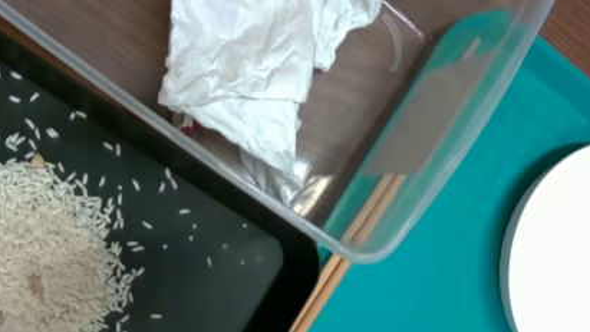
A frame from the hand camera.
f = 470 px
[request] What is the direct line distance between the surface at <554, 255> and the surface at <562, 183>?
A. 1.5 centimeters B. 2.7 centimeters C. 5.2 centimeters
[reply] C
[request] Roughly how far is the surface at <566, 196> from the surface at <349, 105> in the actual scene?
A. 17.4 centimeters B. 10.4 centimeters
[reply] A
[request] Could you estimate how far the surface at <562, 183> is from the camera?
A. 57.1 centimeters B. 93.8 centimeters C. 154.1 centimeters D. 34.7 centimeters
[reply] D
